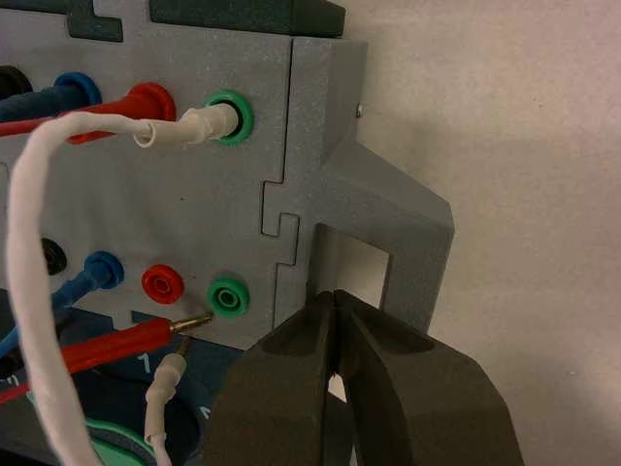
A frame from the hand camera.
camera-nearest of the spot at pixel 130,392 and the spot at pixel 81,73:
the spot at pixel 81,73
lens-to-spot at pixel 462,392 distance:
2.9 in
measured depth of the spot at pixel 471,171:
6.1 in
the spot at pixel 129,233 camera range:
5.1 in
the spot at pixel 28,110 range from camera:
3.8 in
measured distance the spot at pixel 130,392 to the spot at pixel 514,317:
6.2 in
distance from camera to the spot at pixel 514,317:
6.8 in
